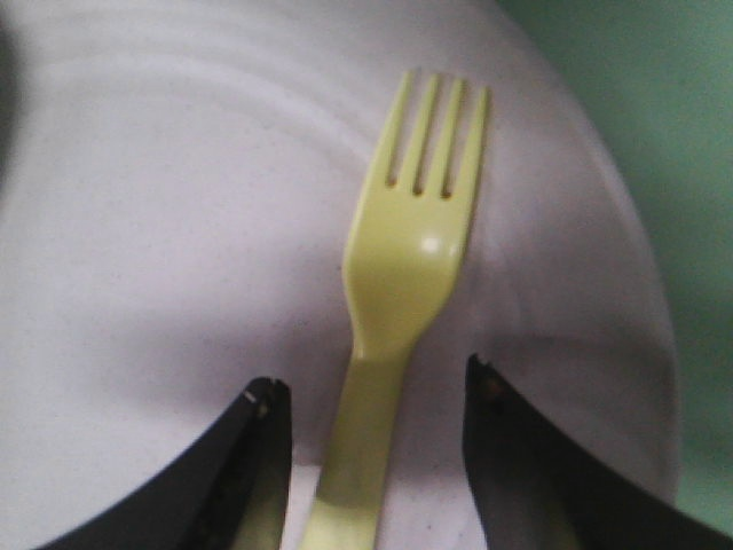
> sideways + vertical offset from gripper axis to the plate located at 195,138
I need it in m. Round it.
0.04 metres to the left and 0.05 metres up
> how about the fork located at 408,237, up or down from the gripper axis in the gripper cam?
Up
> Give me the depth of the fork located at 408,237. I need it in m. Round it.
0.13 metres
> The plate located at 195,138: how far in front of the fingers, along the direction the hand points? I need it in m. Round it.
0.04 metres
